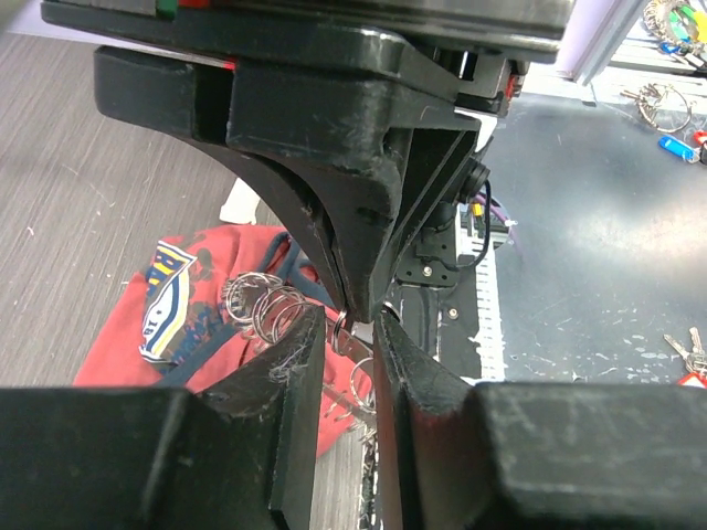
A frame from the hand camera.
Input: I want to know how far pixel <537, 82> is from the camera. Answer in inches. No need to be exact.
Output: roughly 26 inches
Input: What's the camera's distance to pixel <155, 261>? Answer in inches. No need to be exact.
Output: roughly 17 inches
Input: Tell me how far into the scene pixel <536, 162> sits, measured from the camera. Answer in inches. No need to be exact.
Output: roughly 23 inches
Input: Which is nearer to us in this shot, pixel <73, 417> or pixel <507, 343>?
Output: pixel <73, 417>
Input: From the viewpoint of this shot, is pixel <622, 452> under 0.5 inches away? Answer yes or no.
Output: no
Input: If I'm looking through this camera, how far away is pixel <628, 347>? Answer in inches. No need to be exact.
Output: roughly 18 inches
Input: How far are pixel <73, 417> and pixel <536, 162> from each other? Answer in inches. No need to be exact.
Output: roughly 25 inches
